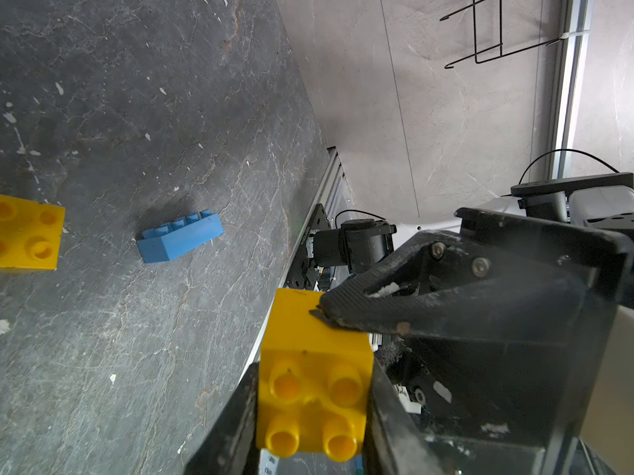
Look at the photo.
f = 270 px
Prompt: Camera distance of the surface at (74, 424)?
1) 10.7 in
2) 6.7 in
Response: 2

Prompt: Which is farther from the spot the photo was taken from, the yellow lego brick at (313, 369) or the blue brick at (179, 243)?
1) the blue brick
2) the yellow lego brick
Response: 1

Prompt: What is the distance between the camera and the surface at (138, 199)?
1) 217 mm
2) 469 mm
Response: 1

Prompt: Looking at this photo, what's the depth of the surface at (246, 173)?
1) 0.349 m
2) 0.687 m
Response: 1

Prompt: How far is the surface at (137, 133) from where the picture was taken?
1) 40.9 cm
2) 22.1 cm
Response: 2

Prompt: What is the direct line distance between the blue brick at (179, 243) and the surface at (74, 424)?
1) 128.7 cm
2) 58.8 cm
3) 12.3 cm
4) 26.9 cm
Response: 3

